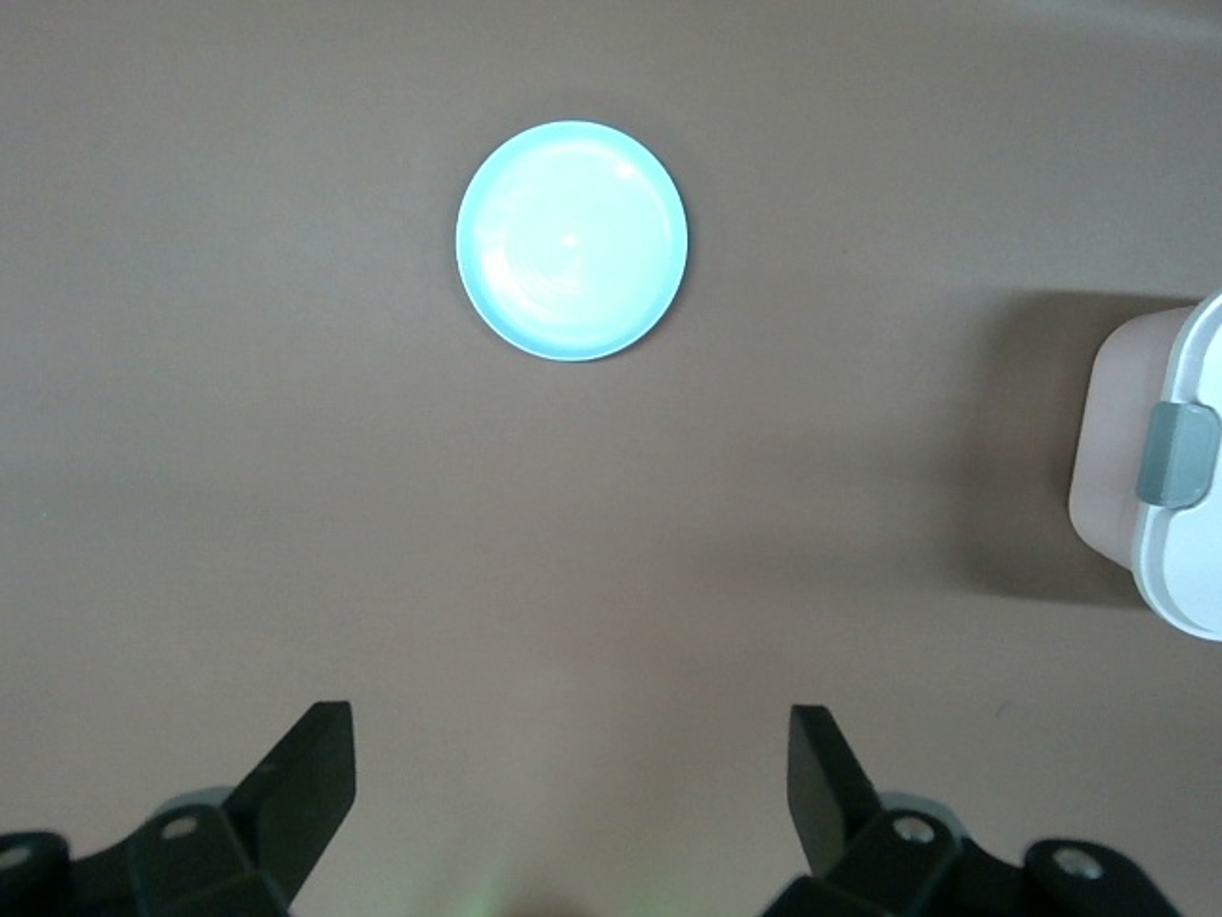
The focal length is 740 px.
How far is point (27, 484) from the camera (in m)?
0.67
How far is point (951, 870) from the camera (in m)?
0.10
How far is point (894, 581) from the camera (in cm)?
63.7
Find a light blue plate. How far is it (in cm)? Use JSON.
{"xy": [569, 243], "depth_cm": 60.1}
